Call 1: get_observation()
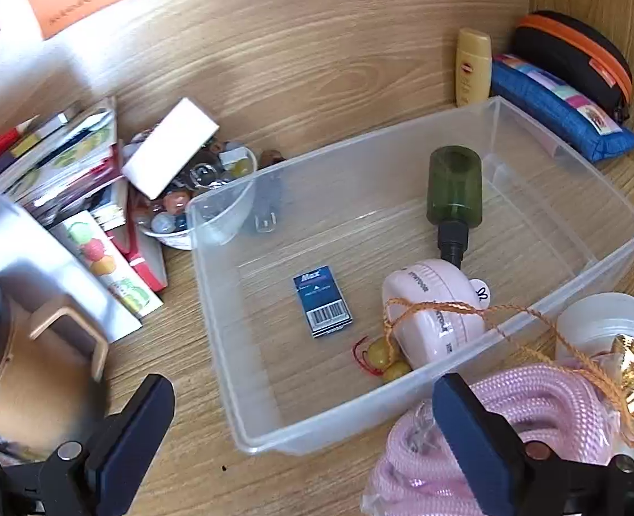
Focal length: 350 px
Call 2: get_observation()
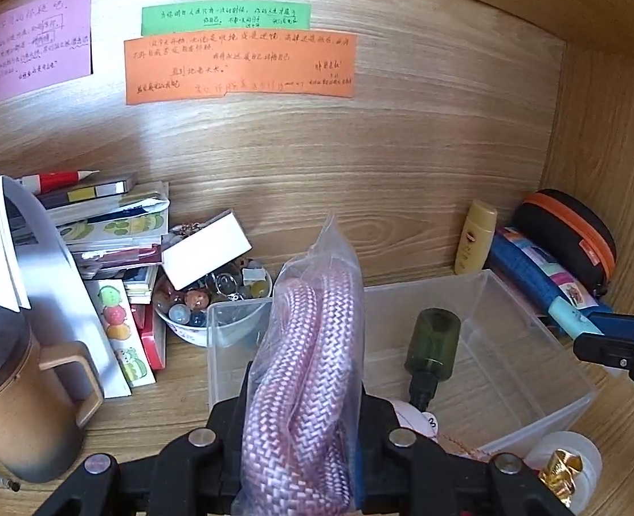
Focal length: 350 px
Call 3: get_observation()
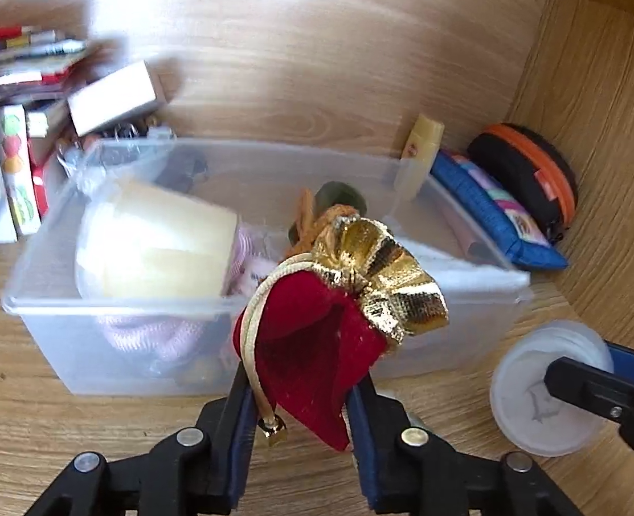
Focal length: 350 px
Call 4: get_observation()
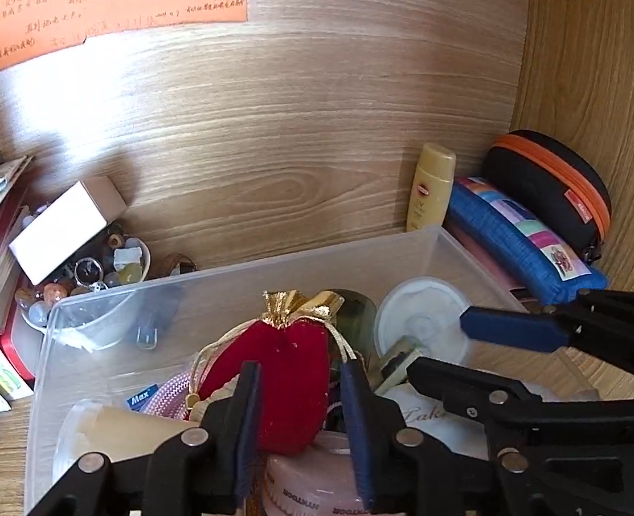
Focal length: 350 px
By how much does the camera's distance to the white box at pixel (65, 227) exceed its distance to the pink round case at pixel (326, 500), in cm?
7.1 centimetres
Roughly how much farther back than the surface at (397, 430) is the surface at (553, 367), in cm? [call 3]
5.8 centimetres
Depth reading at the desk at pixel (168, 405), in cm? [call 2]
25.2 centimetres
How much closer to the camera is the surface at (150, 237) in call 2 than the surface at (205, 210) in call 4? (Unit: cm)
7.6 centimetres
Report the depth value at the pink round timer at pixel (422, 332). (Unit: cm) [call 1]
15.3 centimetres
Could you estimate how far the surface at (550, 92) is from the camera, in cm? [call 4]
30.0 centimetres
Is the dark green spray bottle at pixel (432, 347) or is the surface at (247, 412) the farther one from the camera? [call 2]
the dark green spray bottle at pixel (432, 347)
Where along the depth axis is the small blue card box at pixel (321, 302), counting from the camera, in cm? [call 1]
22.9 centimetres
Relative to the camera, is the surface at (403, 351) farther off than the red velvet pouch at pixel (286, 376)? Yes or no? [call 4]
yes
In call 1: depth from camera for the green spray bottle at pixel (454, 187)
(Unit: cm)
22.8 centimetres
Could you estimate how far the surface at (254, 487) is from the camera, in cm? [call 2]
6.4 centimetres
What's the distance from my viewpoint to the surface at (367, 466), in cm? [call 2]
7.1 centimetres
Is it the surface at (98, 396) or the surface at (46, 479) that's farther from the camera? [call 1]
the surface at (98, 396)
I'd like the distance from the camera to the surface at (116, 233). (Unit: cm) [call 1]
21.1 centimetres
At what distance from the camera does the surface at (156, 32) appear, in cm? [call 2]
22.8 centimetres
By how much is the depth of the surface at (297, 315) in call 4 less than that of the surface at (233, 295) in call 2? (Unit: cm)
11.0 centimetres
